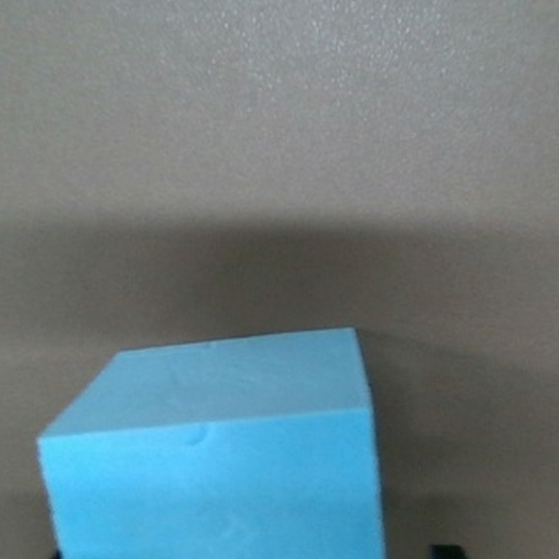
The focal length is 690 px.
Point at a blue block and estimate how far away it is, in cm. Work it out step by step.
Pixel: (213, 471)
Edges: (57, 539), (379, 505)
Size in pixels = sqrt((379 - 57)**2 + (539 - 505)**2) = 324 px
Physical size ~ 5.7 cm
Depth = focal length * physical size / size in pixels = 690 * 5.7 / 324 = 12.1 cm
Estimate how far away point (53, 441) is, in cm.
11.5
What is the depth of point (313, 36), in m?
0.145
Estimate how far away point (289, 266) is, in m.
0.159
